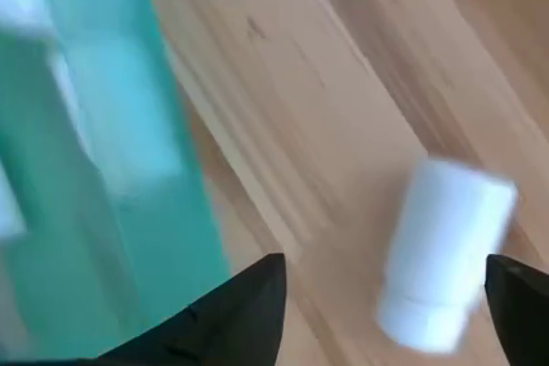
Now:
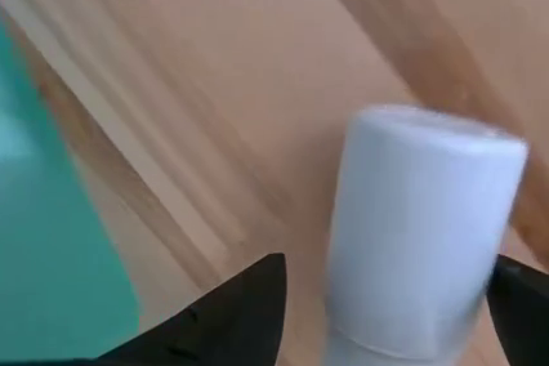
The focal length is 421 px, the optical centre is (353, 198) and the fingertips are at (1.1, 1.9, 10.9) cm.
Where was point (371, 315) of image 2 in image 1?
[416, 277]
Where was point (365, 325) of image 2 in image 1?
[410, 284]
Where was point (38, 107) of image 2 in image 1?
[187, 141]
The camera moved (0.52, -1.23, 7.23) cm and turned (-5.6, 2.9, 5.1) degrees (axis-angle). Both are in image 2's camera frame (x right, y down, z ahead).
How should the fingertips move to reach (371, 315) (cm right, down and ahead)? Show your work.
Match in image 1: (416, 277)
Lens distortion: small
Without the rotation = (416, 277) rotated by (5.6, -2.9, -5.1) degrees = (399, 230)
Shift in y = 230 - 315 = -85 px
Pixels from centre = 230 - 198 = 32 px
Depth = (focal length * move down - pixels from centre * move ahead) / shift = (421 * (-1.23) - 32 * 7.23) / (-85) = (-517.83 - 231.36) / (-85) = -749.19 / (-85) = 8.8 cm
Right of the camera = (x - centre x) * depth / focal length = (371 - 353) * 8.8 / 421 = 0.4 cm
Down from the camera = (y - centre y) * depth / focal length = (315 - 198) * 8.8 / 421 = 2.4 cm
From the fingertips = (right, down, depth) - fingertips = (0.4, 2.4, 8.8) - (1.1, 1.9, 10.9) = (-0.7, 0.5, -2.1) cm
If I closed now, would that point be between the fingertips? yes
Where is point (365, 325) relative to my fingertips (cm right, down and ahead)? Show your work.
Match in image 1: (410, 284)
Lens distortion: small
Without the rotation = (410, 284) rotated by (5.6, -2.9, -5.1) degrees = (393, 237)
Shift in y = 237 - 325 = -88 px
Pixels from centre = 237 - 198 = 39 px
Depth = (focal length * move down - pixels from centre * move ahead) / shift = (421 * (-1.23) - 39 * 7.23) / (-88) = (-517.83 - 281.97) / (-88) = -799.8 / (-88) = 9.1 cm
Right of the camera = (x - centre x) * depth / focal length = (365 - 353) * 9.1 / 421 = 0.3 cm
Down from the camera = (y - centre y) * depth / focal length = (325 - 198) * 9.1 / 421 = 2.7 cm
From the fingertips = (right, down, depth) - fingertips = (0.3, 2.7, 9.1) - (1.1, 1.9, 10.9) = (-0.8, 0.8, -1.8) cm
If I closed now, would that point be between the fingertips? yes
